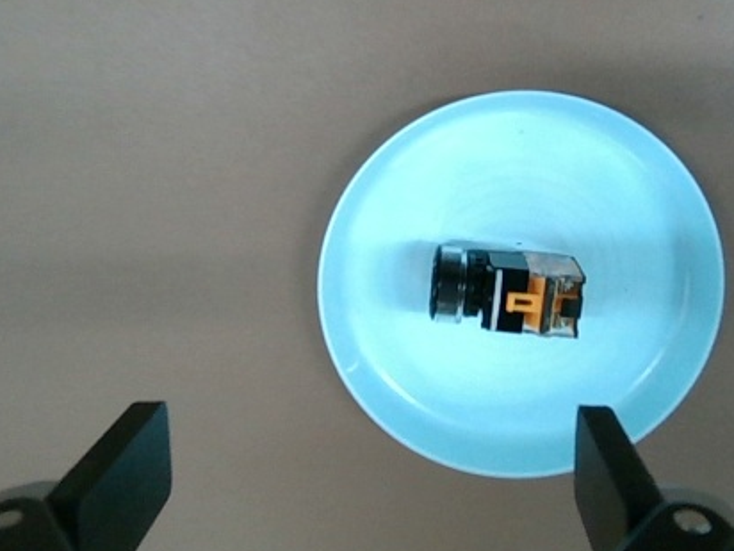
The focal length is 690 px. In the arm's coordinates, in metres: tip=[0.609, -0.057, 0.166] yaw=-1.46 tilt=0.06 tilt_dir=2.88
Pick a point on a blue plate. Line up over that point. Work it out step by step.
Blue plate: at (530, 170)
Going straight down, the gripper lands at: (401, 263)
Offset right in the picture ~ 0.060 m
Offset up in the picture ~ 0.045 m
Picture right, in the arm's axes = (cos(yaw), sin(yaw)) = (cos(-1.46), sin(-1.46)) = (0.111, -0.994)
Picture up, in the arm's axes = (-sin(yaw), cos(yaw)) = (0.994, 0.111)
Move = offset right * picture right + offset up * picture up = 0.060 * (0.111, -0.994) + 0.045 * (0.994, 0.111) = (0.051, -0.055) m
New position = tip + move = (0.609, -0.057) + (0.051, -0.055) = (0.660, -0.112) m
Length of the move = sqrt(0.051**2 + (-0.055)**2) = 0.075 m
Lined up before the move (within 0.02 m)? 0.075 >= 0.02, so no
